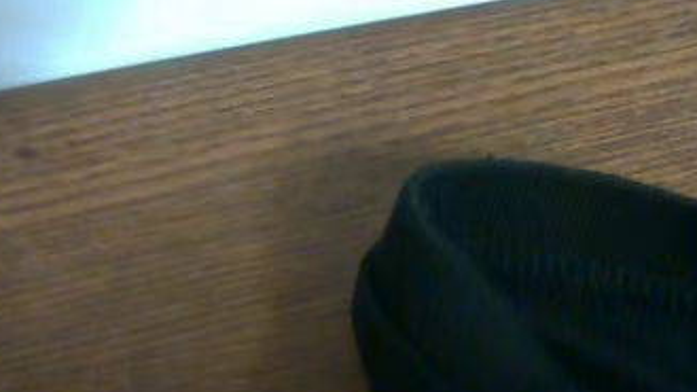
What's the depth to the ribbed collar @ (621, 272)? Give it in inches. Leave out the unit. 4.5
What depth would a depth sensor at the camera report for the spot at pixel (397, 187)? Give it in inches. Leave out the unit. 5.1
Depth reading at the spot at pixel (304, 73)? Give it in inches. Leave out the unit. 5.5
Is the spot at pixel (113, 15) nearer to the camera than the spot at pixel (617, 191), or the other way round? spot at pixel (617, 191)
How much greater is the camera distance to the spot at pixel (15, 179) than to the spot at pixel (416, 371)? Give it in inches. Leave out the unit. 1.1
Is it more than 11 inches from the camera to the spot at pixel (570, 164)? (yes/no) no
